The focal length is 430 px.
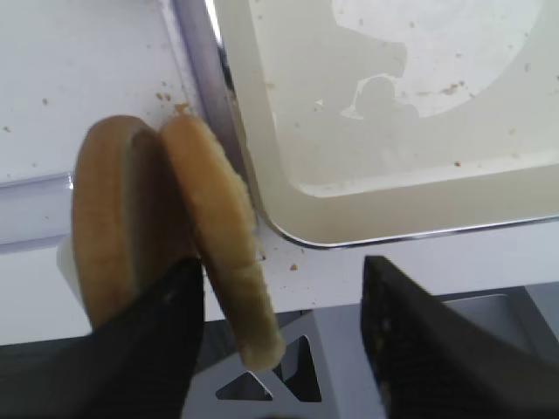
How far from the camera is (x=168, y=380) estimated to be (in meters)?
0.09

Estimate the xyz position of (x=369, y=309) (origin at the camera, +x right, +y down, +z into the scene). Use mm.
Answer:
(23, 31, 111)

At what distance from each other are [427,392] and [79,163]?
0.10m

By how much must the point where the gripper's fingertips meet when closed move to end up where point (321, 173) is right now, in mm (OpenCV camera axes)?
(17, -35, 63)

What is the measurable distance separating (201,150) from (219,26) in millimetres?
41

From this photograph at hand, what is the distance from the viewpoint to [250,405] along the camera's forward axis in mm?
320

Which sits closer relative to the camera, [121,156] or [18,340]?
[121,156]

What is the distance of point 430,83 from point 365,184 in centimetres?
4.9

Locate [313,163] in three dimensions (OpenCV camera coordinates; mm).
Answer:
(14, -11, 182)

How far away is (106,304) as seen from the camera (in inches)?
3.99

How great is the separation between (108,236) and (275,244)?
113mm

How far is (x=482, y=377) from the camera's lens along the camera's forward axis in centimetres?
6.1

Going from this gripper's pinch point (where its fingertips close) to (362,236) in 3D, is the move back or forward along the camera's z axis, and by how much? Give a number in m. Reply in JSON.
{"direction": "forward", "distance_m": 0.052}

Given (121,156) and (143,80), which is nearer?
(121,156)

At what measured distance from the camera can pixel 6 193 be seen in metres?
0.19

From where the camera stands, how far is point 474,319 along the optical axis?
16.54 inches

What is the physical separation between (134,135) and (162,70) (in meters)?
0.05

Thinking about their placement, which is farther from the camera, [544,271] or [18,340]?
[18,340]

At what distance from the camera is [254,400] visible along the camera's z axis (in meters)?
0.33

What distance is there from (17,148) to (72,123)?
2.8 cm

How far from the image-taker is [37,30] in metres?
0.16

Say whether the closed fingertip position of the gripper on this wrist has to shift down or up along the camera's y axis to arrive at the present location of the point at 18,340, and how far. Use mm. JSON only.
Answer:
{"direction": "down", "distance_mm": 57}

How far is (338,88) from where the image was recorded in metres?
0.17

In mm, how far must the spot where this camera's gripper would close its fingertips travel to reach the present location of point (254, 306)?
13

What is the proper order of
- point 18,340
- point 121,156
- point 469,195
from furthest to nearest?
point 18,340 → point 469,195 → point 121,156

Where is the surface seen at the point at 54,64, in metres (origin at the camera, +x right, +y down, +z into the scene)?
(-0.086, -0.048, 0.164)

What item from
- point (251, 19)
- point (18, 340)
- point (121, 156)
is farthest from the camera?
point (18, 340)
